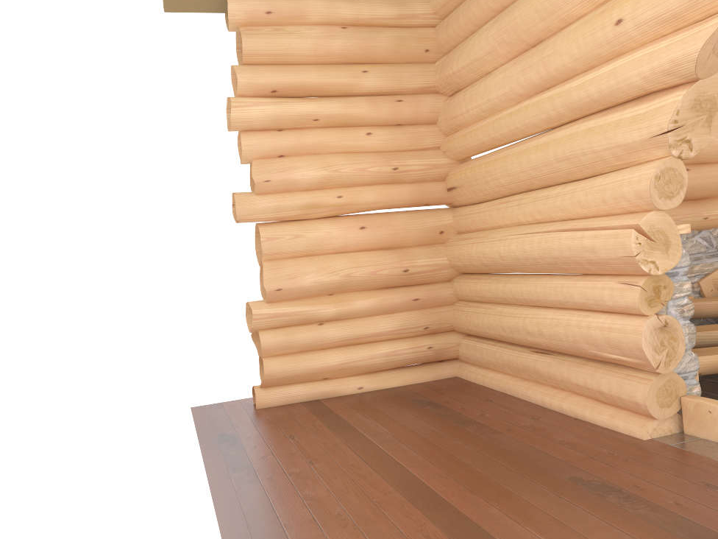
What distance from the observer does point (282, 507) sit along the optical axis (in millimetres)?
4098

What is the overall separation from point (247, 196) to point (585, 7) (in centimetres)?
372

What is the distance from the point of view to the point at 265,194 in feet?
23.0

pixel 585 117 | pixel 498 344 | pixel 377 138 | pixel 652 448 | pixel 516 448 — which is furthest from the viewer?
pixel 377 138

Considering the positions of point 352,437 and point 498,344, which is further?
point 498,344

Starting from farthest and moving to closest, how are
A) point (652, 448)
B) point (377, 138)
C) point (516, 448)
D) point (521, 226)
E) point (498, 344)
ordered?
point (377, 138), point (498, 344), point (521, 226), point (516, 448), point (652, 448)

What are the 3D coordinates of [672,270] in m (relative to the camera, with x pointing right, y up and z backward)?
(2.30, -0.01, -4.77)

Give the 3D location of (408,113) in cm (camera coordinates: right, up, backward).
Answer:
(56, 174, -729)

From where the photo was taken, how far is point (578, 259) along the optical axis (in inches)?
204

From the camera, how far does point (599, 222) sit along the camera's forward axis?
198 inches

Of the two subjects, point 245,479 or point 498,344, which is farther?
point 498,344

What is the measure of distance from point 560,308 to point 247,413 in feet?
10.9

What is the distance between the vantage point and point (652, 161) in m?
4.58

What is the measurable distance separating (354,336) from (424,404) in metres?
1.24

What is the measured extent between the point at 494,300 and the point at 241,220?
109 inches

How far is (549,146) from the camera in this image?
5.55 meters

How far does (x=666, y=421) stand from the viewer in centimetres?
471

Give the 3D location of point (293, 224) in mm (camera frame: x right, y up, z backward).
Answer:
(-718, 485, -7119)

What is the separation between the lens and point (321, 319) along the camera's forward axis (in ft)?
23.4

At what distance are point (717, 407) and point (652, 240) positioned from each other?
1.22 meters

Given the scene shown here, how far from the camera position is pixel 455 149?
286 inches

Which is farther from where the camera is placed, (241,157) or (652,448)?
(241,157)

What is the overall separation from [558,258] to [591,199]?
556 millimetres
